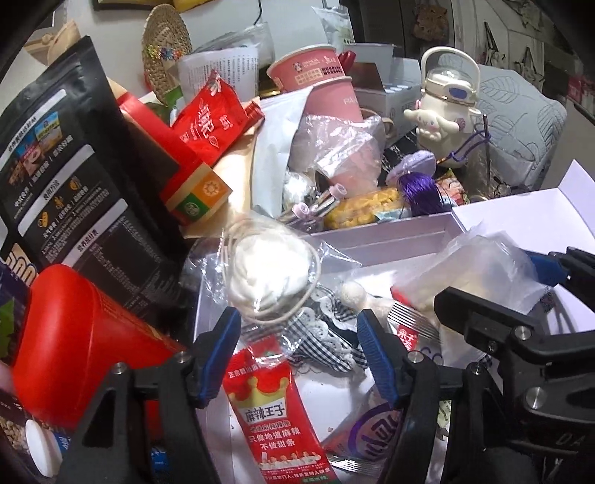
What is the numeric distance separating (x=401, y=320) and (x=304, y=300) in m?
0.06

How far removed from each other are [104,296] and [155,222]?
0.248ft

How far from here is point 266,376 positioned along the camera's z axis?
13.6 cm

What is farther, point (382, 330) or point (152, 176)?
point (152, 176)

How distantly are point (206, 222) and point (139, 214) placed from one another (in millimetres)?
57

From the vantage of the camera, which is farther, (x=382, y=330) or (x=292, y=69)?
(x=292, y=69)

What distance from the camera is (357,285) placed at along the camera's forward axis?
138 mm

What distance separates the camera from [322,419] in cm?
13.7

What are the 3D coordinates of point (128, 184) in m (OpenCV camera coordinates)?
(-0.118, -0.048, 0.124)

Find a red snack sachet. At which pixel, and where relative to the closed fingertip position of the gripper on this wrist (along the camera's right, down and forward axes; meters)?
[275,413], offset (-0.013, 0.072, -0.008)

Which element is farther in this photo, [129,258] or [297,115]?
[297,115]

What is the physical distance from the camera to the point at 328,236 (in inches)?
6.89

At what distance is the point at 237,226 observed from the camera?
0.19 metres

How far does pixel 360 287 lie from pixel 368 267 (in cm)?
7.8

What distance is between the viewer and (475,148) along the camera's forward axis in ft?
0.58

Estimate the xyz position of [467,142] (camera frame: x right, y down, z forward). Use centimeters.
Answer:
(19.1, -12.2, 17.9)

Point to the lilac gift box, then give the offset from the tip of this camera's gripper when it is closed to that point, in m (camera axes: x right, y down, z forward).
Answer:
(391, 238), offset (0.080, -0.046, 0.051)

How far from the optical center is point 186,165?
0.460ft

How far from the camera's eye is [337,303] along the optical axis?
0.459 feet
